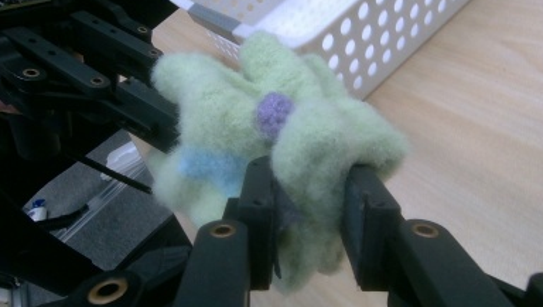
Can you measure the spot at pixel (x=243, y=140) to the spot at pixel (x=205, y=190) (centimetres)? Leave out the unit. 2.4
What distance separates the spot at pixel (x=505, y=181) from the camera (centimetres)? Leave out the unit. 16.2
I'm wondering how far the spot at pixel (x=389, y=102) is from the spot at pixel (x=102, y=89). [centimetres] Leave out the unit. 18.3
